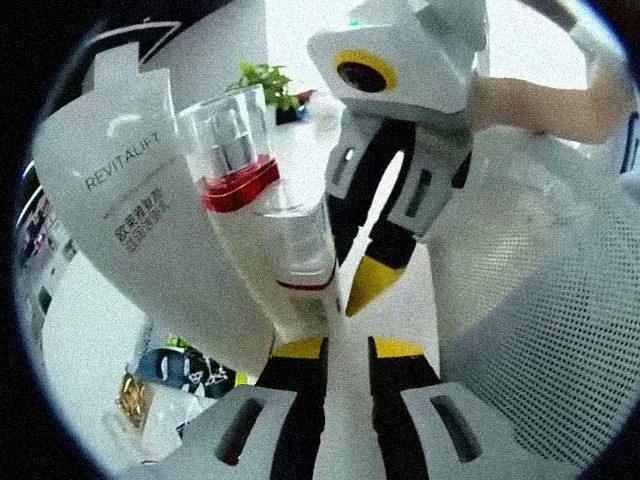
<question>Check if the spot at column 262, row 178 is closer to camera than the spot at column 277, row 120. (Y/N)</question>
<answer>Y</answer>
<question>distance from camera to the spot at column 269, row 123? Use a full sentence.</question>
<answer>The photo places the spot at column 269, row 123 at a depth of 838 millimeters.</answer>
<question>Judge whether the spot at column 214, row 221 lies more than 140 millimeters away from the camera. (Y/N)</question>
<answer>N</answer>
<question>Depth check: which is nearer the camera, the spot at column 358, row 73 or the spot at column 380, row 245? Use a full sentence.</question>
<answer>From the camera's viewpoint, the closer of the spot at column 358, row 73 and the spot at column 380, row 245 is the spot at column 358, row 73.</answer>
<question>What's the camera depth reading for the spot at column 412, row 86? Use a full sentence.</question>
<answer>The z-distance from the camera to the spot at column 412, row 86 is 64 millimeters.</answer>
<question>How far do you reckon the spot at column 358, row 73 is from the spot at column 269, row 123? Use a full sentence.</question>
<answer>The segment joining the spot at column 358, row 73 and the spot at column 269, row 123 has a length of 982 millimeters.</answer>
